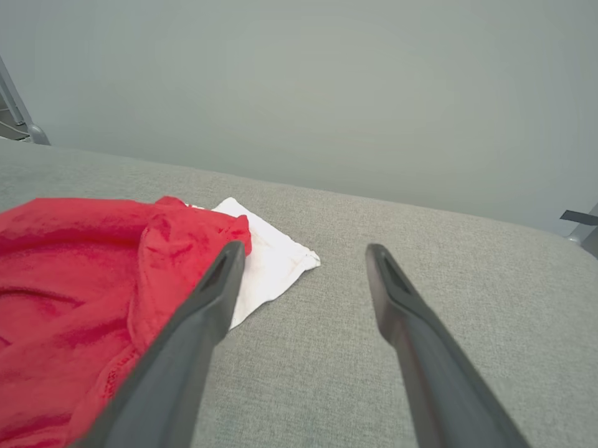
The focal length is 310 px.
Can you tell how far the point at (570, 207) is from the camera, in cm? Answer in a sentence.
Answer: I'd estimate 50.8 cm.
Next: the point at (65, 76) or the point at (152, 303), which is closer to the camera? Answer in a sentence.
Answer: The point at (152, 303) is the nearer one.
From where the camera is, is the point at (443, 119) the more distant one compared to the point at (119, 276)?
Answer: yes
